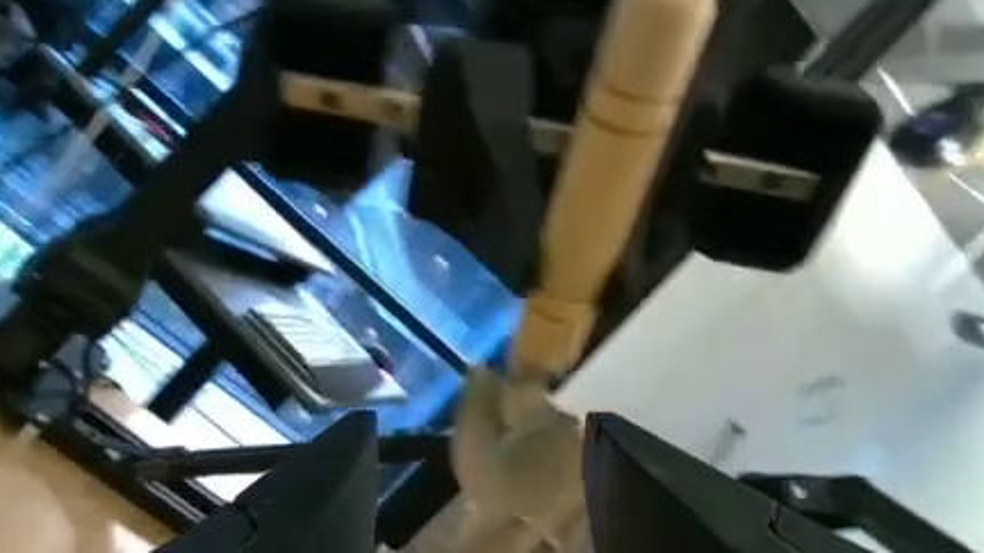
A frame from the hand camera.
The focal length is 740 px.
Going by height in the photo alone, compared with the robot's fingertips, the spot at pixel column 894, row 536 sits lower.
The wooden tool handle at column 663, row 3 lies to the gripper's right.
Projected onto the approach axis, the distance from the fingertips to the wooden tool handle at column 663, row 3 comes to 5cm.
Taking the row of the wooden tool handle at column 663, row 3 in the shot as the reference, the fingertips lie below it.
